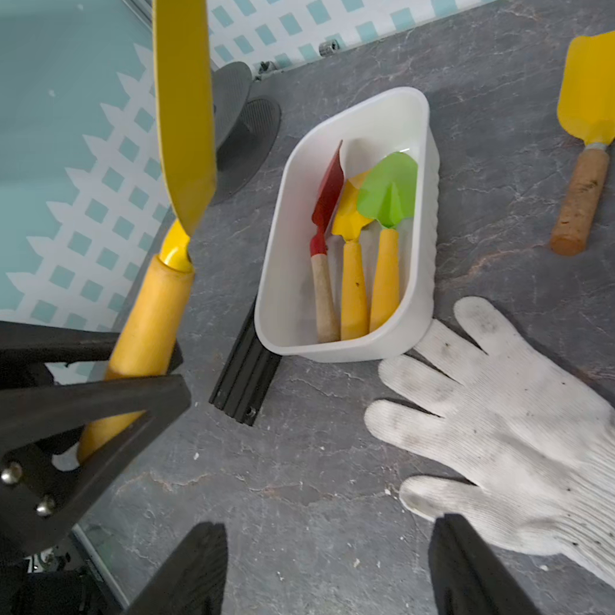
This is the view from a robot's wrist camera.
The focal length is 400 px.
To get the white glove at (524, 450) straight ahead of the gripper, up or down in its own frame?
down

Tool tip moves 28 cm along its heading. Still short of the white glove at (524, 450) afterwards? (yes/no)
no

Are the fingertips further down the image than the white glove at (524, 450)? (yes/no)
yes

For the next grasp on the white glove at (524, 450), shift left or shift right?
right

